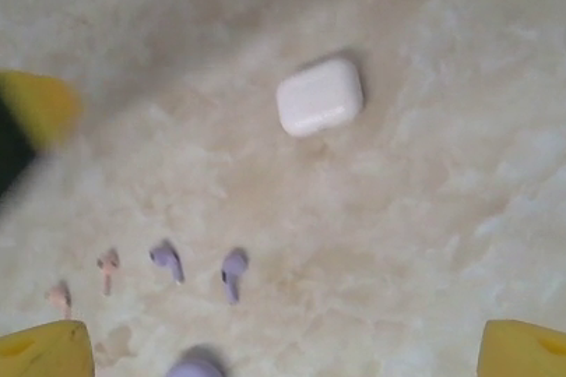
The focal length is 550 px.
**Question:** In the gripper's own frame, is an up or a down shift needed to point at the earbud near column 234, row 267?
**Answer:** down

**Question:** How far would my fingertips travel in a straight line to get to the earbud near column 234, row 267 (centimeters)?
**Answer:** 28.7 centimeters

